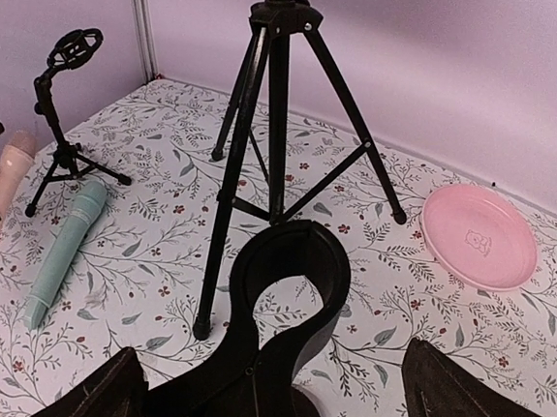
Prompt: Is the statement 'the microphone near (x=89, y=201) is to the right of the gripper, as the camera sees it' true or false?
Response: false

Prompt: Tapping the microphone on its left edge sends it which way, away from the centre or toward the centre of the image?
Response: toward the centre

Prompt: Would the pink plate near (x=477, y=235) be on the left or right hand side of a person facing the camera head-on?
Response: left

